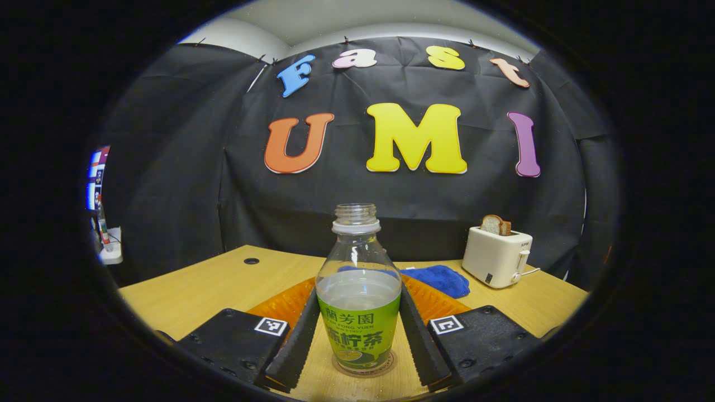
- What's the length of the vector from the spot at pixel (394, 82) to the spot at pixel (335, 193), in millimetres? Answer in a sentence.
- The spot at pixel (394, 82) and the spot at pixel (335, 193) sit about 522 millimetres from each other.
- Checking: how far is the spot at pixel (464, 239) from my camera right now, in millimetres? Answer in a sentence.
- The range from the camera to the spot at pixel (464, 239) is 480 millimetres.
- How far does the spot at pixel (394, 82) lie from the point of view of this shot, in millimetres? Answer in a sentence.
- Along the camera's viewing axis, the spot at pixel (394, 82) is 508 millimetres out.
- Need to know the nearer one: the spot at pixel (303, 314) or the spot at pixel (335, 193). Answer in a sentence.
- The spot at pixel (303, 314) and the spot at pixel (335, 193) differ in depth, and the closer of them is the spot at pixel (303, 314).
